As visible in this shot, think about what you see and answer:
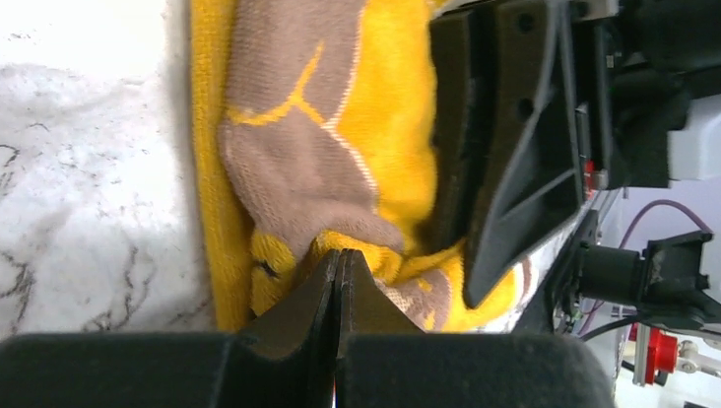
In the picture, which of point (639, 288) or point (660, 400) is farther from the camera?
point (660, 400)

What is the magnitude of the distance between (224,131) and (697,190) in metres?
0.78

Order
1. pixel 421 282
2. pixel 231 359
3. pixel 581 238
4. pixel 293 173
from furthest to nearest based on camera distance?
1. pixel 581 238
2. pixel 421 282
3. pixel 293 173
4. pixel 231 359

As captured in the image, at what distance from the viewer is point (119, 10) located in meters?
0.11

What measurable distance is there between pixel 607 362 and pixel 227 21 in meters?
0.92

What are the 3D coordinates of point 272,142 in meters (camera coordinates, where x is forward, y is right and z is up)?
(0.130, -0.027, 0.019)

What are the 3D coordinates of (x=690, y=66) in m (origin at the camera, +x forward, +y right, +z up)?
(0.209, 0.164, 0.068)

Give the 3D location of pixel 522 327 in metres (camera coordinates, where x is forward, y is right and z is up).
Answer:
(0.382, 0.146, -0.111)

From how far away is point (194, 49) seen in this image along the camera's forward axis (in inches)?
4.62

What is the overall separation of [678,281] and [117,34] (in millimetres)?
486

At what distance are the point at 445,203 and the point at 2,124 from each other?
0.497ft

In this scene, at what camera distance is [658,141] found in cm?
24.5

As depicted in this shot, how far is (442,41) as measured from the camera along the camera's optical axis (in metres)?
0.19

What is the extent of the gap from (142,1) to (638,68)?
9.37 inches

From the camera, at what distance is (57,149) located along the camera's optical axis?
0.10 metres

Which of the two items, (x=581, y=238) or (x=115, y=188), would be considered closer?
(x=115, y=188)

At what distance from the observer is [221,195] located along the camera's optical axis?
12.7cm

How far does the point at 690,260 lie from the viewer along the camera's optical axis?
0.40m

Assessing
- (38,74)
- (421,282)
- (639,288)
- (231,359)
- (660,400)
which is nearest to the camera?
(231,359)

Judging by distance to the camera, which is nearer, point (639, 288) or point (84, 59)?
point (84, 59)

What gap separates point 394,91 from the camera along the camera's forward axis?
16.8 centimetres

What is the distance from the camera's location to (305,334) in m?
0.08

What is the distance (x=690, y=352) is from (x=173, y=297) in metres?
1.59
